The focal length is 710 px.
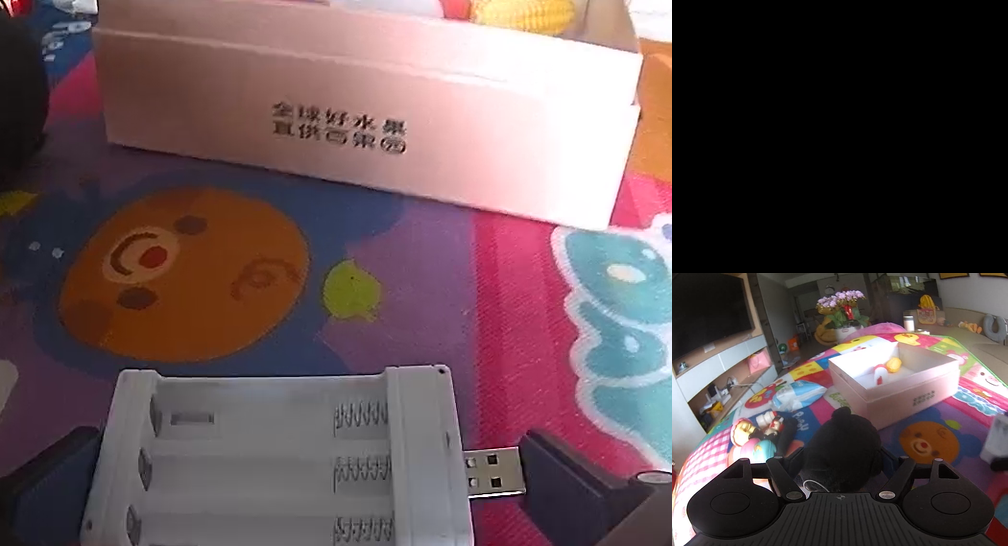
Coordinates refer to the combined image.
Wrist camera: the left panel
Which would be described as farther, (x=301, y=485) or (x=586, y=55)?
(x=586, y=55)

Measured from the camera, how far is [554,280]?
0.746 ft

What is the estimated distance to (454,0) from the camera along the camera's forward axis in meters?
0.35

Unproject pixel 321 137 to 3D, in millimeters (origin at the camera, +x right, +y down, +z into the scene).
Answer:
(-5, -48, 253)

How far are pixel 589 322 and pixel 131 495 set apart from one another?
0.501 ft

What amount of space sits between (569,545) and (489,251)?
0.465 ft

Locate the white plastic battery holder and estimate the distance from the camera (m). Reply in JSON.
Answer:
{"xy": [281, 485], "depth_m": 0.119}

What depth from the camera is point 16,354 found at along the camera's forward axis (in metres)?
0.20

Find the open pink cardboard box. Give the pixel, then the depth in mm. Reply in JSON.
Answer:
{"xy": [368, 101], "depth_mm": 238}

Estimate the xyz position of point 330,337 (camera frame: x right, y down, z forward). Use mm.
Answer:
(-1, 19, 206)

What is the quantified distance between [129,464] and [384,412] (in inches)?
1.83

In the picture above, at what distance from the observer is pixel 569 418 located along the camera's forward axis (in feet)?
0.61

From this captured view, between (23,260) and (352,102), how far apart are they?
0.411 ft

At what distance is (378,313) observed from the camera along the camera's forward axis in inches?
8.43

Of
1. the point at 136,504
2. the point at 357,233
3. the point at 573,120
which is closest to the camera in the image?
the point at 136,504

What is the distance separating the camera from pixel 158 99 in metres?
0.26

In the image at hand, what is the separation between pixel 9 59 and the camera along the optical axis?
24.2 cm

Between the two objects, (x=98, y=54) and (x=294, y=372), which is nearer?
(x=294, y=372)

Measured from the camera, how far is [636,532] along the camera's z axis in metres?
0.08
